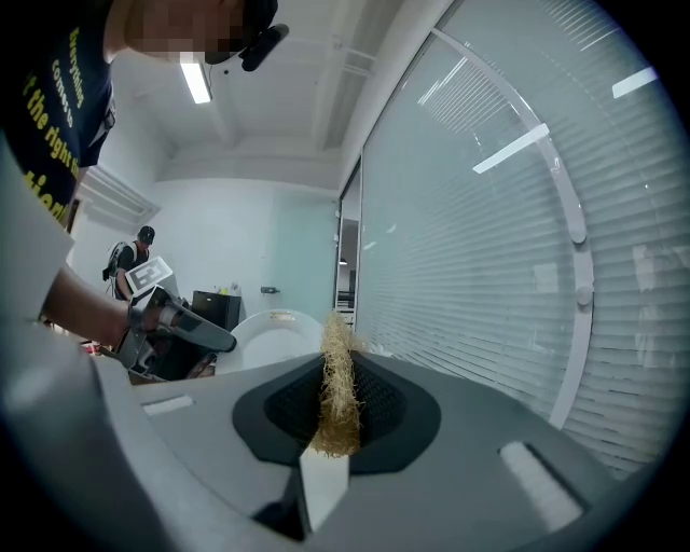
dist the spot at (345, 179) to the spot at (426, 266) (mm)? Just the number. 1761
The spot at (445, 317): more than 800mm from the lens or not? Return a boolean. false
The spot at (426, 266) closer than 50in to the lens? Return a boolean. true
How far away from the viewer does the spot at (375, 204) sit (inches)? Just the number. 40
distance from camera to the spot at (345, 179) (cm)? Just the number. 187
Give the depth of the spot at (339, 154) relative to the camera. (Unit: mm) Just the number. 2458
